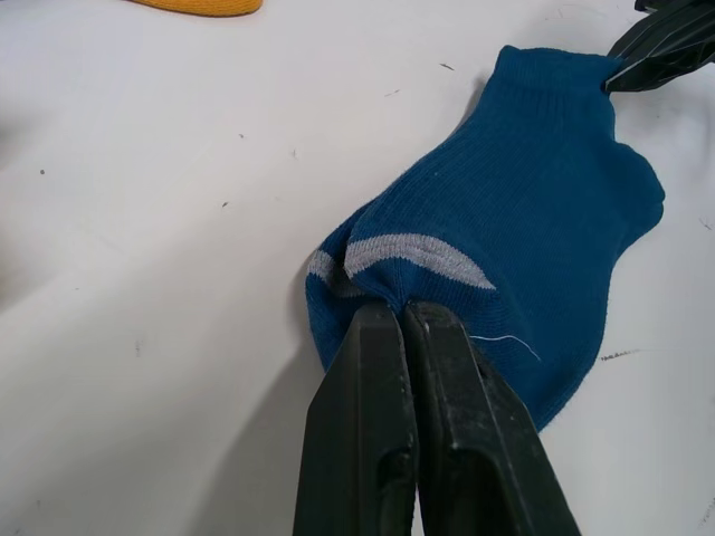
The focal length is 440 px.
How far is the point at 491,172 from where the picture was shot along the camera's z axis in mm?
156

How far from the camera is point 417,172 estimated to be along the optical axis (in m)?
0.139

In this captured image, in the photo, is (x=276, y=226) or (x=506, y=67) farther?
(x=506, y=67)

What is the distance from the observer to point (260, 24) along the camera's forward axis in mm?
181

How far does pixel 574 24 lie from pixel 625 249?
0.756 feet

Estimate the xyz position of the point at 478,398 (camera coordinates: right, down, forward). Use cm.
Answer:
(1.7, 1.9, 6.4)

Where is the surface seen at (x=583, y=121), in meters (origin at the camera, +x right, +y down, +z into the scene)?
(0.098, -0.064, 0.192)

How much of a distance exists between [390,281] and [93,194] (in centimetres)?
8.0

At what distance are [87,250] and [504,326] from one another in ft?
0.342

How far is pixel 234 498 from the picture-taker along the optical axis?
88mm

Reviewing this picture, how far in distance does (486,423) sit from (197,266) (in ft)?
0.264

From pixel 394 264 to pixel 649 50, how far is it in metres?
0.189

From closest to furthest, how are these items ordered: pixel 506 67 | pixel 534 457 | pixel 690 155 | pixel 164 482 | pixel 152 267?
1. pixel 534 457
2. pixel 164 482
3. pixel 152 267
4. pixel 506 67
5. pixel 690 155

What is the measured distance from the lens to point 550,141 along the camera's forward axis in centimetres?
18.1

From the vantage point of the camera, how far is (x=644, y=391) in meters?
0.143

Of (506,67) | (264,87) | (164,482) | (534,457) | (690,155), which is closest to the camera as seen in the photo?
(534,457)

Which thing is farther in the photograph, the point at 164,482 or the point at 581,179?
the point at 581,179

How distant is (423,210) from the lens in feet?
0.406

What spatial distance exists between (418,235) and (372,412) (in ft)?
0.178

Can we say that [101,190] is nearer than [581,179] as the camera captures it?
Yes

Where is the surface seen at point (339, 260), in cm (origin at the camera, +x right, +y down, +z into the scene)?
(-0.5, -0.2, 11.0)

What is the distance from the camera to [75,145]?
0.118 metres

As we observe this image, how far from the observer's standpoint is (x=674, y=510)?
0.123 meters
